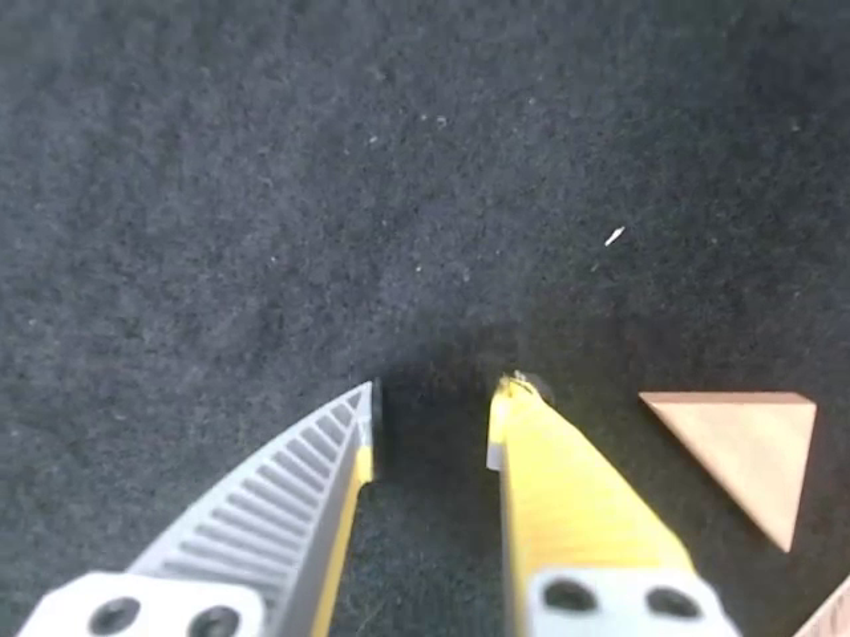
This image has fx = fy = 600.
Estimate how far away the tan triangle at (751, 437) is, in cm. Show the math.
Physical size ≈ 2.4 cm
Edge pixels: (711, 474), (798, 394)
Size in pixels = √((798 − 711)² + (474 − 394)²) = 118 px
Depth = focal length × physical size ÷ size in pixels = 600 × 2.4 ÷ 118 = 12.2 cm
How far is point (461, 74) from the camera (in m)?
0.110
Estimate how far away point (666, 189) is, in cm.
11.6
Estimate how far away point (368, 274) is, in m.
0.117
